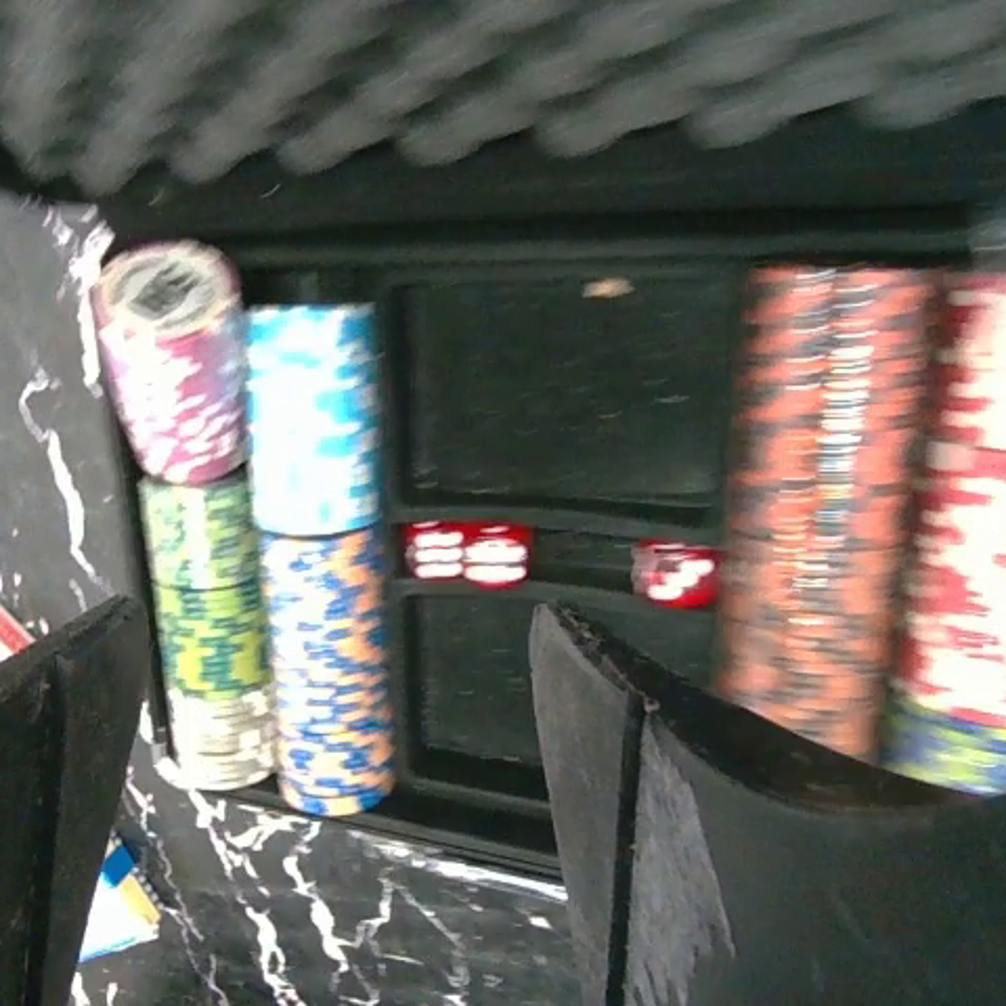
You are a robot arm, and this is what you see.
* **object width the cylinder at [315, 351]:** 1.5 inches
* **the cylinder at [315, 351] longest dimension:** 2.7 inches
